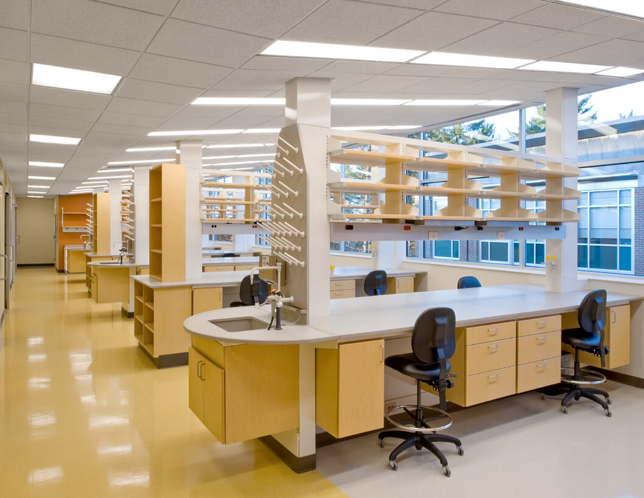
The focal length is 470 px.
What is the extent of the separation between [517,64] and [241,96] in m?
2.45

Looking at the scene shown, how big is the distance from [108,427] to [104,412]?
14.9 inches

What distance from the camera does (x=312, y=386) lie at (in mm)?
3231

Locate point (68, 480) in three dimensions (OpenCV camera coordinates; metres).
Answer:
(-1.62, 1.47, 2.97)

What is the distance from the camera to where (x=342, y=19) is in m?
2.72

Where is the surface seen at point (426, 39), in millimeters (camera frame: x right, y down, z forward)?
(697, -1400, 3135)

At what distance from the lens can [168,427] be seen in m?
3.82

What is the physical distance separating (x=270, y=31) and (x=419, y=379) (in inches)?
97.3

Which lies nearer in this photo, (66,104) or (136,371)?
(66,104)

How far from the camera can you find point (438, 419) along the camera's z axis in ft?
12.8

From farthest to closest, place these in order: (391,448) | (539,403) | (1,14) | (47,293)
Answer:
(47,293), (539,403), (391,448), (1,14)

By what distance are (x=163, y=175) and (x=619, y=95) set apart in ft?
17.2

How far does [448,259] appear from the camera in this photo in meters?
7.46

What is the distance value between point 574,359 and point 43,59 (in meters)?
5.09

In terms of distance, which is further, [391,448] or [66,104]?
[66,104]

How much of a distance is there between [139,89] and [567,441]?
4458mm

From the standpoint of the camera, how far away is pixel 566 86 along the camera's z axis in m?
4.90

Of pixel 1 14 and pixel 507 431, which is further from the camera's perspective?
pixel 507 431

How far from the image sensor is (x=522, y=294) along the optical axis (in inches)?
190

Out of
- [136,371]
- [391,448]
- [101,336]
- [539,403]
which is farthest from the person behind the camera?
[101,336]

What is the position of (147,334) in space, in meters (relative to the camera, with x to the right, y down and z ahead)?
(-2.14, 1.05, 5.74)

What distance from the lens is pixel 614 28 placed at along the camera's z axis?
319 cm

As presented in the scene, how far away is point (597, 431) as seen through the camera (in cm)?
374
